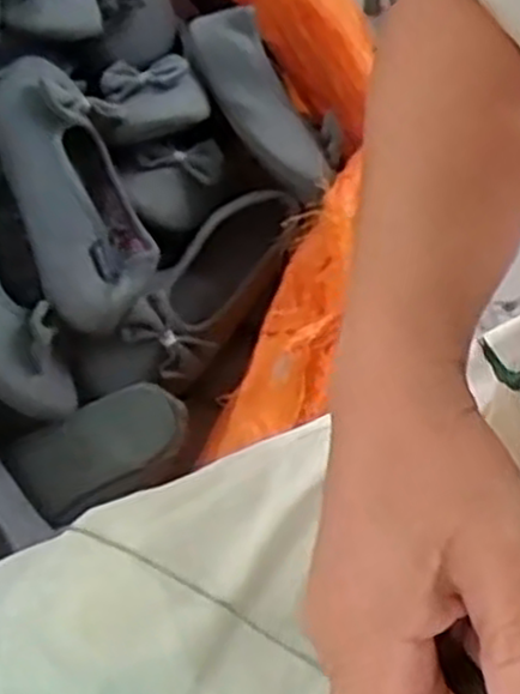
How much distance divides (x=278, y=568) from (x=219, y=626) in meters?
0.032

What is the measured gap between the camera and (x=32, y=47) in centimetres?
81.1

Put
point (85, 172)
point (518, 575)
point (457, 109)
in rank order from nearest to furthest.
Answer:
point (518, 575)
point (457, 109)
point (85, 172)

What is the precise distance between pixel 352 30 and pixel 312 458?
1.558 ft

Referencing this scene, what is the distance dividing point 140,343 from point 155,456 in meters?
0.093

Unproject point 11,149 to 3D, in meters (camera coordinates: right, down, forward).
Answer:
(-0.199, -0.158, 0.728)

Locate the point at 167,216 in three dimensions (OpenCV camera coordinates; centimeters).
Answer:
(-7.9, -11.1, 76.6)

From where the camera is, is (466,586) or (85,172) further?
(85,172)

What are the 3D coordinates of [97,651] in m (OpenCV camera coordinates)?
(-0.058, 0.110, 0.323)

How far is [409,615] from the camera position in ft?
0.784

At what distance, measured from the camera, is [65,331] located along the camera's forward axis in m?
0.689

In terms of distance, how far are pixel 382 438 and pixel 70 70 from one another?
0.696m

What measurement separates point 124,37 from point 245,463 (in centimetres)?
58.8

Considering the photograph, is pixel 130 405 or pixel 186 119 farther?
pixel 186 119

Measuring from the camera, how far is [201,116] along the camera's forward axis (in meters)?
0.778

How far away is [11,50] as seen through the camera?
79.9 centimetres

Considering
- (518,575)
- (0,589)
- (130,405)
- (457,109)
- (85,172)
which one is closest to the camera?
(518,575)

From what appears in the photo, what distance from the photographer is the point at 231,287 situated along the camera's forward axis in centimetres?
75.5

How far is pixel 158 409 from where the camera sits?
658 mm

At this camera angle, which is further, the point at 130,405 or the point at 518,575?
the point at 130,405

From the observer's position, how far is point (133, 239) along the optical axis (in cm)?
72.3

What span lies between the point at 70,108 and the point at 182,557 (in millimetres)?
481

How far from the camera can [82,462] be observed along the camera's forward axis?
2.153 feet
